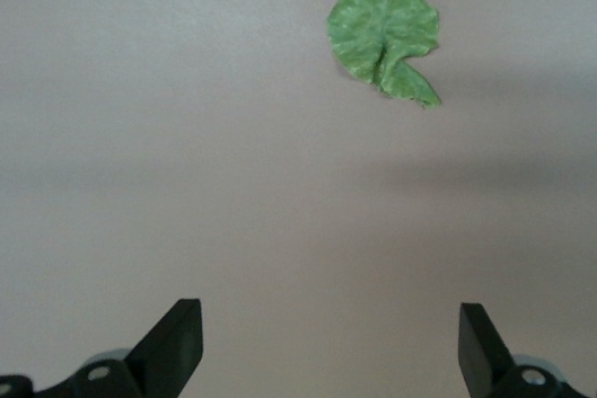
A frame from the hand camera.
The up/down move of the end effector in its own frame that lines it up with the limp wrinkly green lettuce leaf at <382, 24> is 17.5 cm up.
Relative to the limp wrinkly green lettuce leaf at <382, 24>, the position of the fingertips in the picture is lower.
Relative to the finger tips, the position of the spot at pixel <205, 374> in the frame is lower.
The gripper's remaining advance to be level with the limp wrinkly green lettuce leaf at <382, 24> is 29.9 cm.
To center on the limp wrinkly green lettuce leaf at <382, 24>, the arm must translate right.
